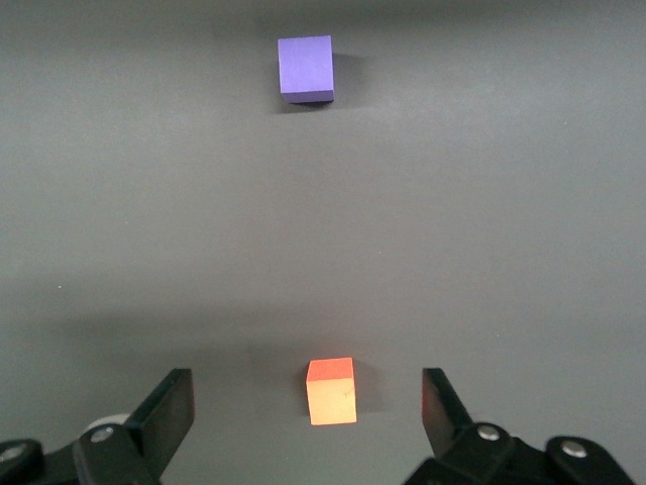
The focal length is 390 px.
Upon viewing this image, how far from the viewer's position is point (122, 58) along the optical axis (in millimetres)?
512

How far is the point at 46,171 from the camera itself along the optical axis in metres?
0.540

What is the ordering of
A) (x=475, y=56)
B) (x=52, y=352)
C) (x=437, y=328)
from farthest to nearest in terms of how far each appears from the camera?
(x=52, y=352) → (x=437, y=328) → (x=475, y=56)

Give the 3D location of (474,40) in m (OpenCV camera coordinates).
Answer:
(0.187, -0.254, 0.485)

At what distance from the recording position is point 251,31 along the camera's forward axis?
0.498 meters

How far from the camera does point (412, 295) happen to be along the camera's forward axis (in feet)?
1.761

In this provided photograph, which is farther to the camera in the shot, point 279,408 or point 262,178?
point 279,408

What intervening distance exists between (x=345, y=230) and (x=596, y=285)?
345 millimetres

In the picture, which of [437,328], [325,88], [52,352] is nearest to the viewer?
[325,88]

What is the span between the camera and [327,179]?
0.520m

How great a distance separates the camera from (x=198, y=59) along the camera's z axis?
1.663 ft

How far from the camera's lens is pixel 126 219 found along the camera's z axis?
54.4 centimetres

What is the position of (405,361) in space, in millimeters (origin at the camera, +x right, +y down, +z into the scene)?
(112, 165, 551)

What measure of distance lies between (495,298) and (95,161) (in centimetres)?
58.0

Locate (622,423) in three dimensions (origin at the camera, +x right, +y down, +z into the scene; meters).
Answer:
(0.419, 0.254, 0.548)

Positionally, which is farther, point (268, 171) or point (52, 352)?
point (52, 352)

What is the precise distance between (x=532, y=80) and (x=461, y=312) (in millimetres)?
313

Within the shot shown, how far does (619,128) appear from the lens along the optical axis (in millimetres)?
491

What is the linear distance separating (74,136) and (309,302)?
1.297ft

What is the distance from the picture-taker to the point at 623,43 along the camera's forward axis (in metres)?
0.477

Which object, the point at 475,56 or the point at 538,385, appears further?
the point at 538,385

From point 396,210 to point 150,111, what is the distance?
354 millimetres

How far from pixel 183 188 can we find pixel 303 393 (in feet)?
1.105
